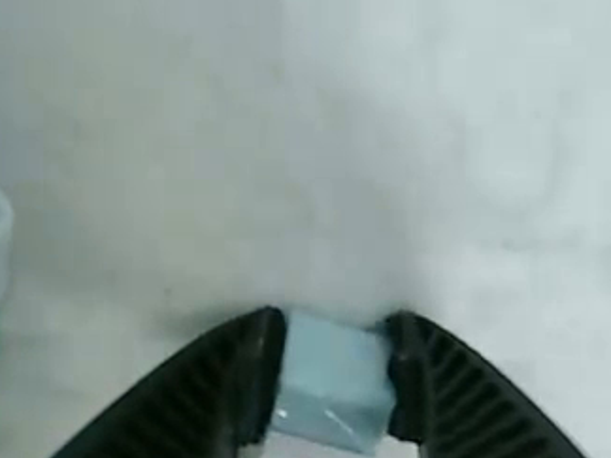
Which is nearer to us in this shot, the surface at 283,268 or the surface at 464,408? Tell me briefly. Pretty sure it's the surface at 464,408.
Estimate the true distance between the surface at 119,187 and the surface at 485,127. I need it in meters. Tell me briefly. Just about 0.060 m.
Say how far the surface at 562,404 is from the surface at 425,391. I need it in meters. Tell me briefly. That's roughly 0.045 m.
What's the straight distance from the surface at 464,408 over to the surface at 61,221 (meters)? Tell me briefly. Close to 0.074 m.
